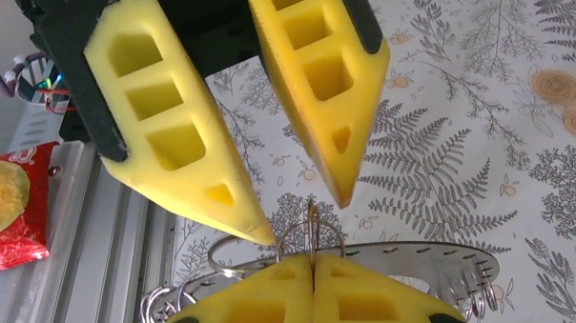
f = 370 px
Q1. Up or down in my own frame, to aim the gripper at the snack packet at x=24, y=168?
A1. Move down.

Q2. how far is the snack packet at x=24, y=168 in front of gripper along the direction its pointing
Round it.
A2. Looks like 17 centimeters.

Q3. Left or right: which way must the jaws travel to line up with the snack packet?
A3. Looks like left.

